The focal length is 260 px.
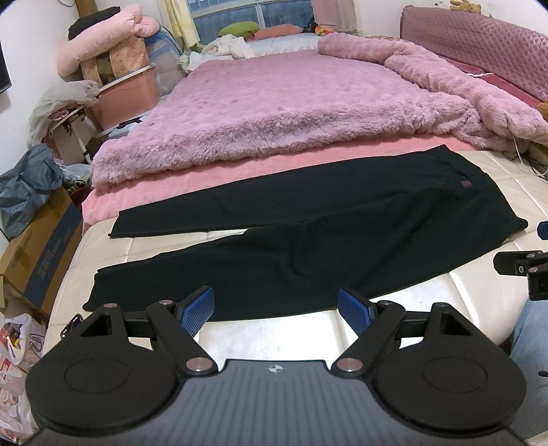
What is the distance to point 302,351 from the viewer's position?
0.309 m

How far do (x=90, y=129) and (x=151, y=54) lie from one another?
84.0 centimetres

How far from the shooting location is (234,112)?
768 millimetres

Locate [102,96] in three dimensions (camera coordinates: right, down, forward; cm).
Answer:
(-134.6, -105.6, 144.9)

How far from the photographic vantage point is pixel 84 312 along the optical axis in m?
0.397

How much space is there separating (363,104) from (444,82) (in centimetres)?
43.4

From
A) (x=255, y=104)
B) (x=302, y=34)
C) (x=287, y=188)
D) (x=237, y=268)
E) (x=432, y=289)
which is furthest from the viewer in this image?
(x=302, y=34)

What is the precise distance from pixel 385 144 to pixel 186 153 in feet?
1.754

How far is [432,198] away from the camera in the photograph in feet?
1.380

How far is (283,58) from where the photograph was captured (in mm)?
1584

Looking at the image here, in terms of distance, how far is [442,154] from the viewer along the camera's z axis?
1.842ft

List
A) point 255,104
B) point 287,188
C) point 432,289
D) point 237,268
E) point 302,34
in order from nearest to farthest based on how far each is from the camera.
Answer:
point 432,289
point 237,268
point 287,188
point 255,104
point 302,34

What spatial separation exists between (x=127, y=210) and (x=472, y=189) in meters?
0.865

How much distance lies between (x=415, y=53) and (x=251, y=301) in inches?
58.61

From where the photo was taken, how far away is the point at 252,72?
4.327 ft

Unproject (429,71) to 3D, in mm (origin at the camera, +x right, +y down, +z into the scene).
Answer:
(657, -669, 760)

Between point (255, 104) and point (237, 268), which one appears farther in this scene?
point (255, 104)

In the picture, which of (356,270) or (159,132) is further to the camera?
(159,132)

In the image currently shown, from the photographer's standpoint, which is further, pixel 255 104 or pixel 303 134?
pixel 255 104

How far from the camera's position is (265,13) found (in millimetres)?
2057

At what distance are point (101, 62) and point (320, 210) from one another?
2.043 meters

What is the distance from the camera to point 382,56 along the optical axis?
1184mm

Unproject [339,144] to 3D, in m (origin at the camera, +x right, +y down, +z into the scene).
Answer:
(0.177, -0.231, 0.641)
